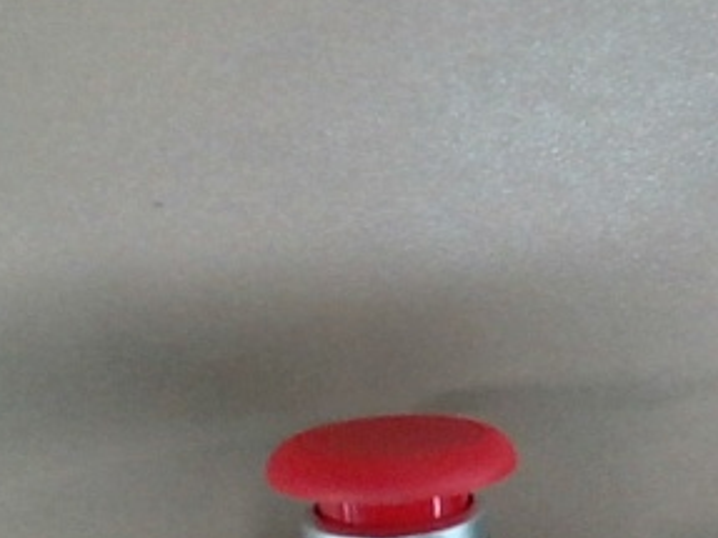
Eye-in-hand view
(1) Is there a red button in this image? True or false?
Solution: True
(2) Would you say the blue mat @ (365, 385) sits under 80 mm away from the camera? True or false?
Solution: Not found
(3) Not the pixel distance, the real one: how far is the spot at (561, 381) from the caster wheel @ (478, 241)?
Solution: Not in view
